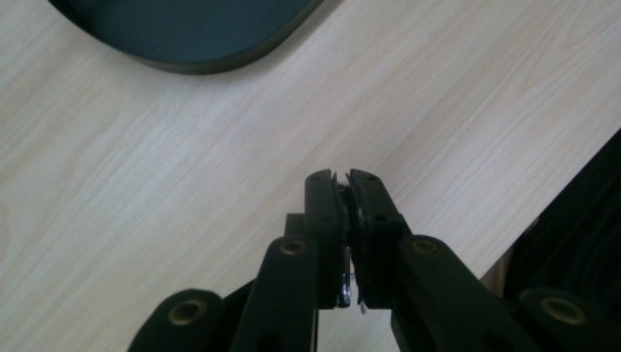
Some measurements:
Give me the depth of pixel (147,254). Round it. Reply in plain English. 19 centimeters.
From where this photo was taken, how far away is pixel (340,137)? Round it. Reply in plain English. Pixel (340,137) sits about 20 centimeters away.
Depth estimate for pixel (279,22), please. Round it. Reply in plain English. I'd say 19 centimeters.
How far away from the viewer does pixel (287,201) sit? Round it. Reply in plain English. It's about 20 centimeters away.
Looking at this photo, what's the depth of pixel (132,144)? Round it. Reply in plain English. Maybe 18 centimeters.
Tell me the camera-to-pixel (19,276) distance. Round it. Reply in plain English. Estimated at 18 centimeters.
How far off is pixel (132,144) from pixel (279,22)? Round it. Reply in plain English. Estimated: 11 centimeters.
